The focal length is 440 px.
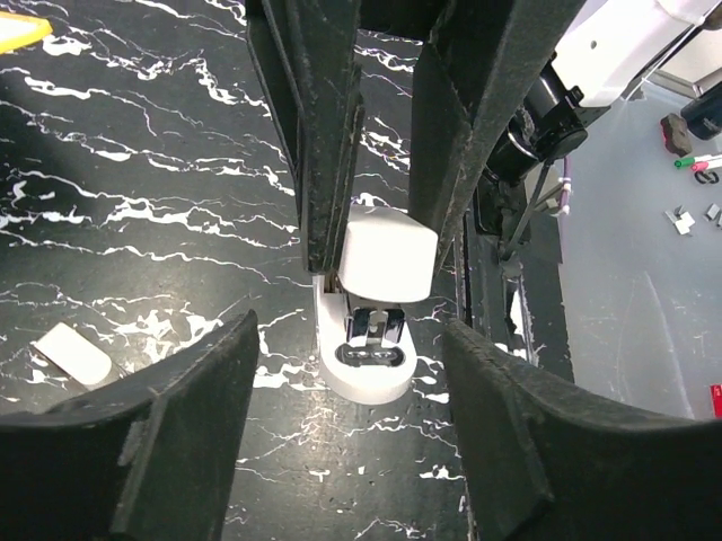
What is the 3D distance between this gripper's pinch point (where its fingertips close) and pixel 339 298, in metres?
0.025

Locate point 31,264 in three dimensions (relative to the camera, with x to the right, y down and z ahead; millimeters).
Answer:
(-245, -7, 333)

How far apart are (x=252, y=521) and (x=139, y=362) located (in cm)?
14.3

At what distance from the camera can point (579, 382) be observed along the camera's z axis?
1.504 ft

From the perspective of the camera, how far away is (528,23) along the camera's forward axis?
0.284 feet

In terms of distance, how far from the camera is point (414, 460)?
37.1 cm

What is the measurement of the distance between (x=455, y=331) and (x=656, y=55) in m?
0.376

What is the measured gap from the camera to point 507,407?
86 millimetres

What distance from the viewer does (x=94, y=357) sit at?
28.3cm

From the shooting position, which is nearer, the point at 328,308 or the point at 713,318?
the point at 328,308

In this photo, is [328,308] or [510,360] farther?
[328,308]

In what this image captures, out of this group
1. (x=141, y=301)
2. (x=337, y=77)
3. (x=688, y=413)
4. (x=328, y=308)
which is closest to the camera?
(x=337, y=77)

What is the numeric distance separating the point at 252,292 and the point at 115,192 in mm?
145

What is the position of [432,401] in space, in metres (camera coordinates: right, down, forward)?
(0.072, 0.115, 0.396)

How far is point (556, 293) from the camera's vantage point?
49.4 centimetres

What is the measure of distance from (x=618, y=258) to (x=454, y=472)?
359 millimetres

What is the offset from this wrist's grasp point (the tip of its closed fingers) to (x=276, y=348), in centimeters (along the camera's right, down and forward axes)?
(-6.1, 4.4, 22.0)

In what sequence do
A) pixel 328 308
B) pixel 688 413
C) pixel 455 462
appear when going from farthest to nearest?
pixel 688 413 > pixel 455 462 > pixel 328 308

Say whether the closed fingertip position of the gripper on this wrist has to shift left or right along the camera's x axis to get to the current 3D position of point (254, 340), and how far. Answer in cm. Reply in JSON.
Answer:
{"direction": "left", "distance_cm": 3.1}

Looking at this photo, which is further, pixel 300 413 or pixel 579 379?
pixel 579 379

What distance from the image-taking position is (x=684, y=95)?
772mm

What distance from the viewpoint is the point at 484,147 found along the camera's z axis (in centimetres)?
10.1

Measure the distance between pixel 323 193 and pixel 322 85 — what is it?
0.023 metres

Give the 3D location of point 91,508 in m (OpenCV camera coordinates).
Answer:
(-0.036, 0.033, 0.061)

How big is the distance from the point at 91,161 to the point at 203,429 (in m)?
0.365

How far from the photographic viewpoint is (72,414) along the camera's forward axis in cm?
6.8

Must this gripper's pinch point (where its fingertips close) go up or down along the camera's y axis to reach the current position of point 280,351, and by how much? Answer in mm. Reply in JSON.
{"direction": "down", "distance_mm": 46}
